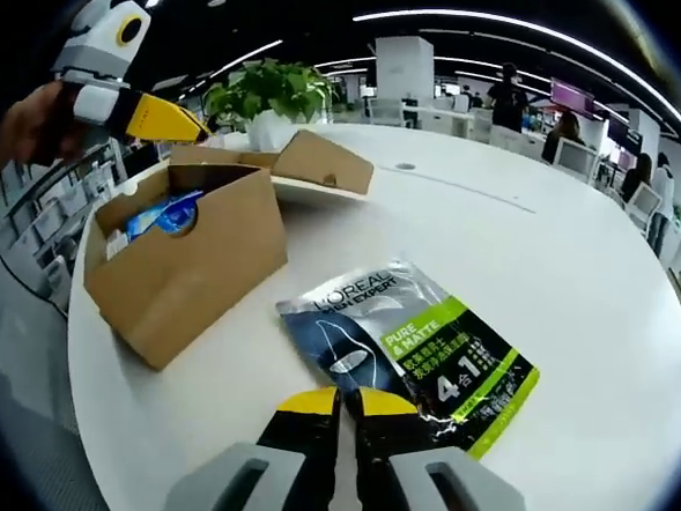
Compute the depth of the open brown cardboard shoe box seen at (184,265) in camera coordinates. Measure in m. 0.134 metres
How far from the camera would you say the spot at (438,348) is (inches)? 5.3 inches
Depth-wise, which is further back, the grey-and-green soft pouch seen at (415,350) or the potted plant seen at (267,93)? The potted plant
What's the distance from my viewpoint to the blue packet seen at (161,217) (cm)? 19.5 centimetres
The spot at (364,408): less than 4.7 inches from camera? Yes
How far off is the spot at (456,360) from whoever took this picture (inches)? 5.0 inches
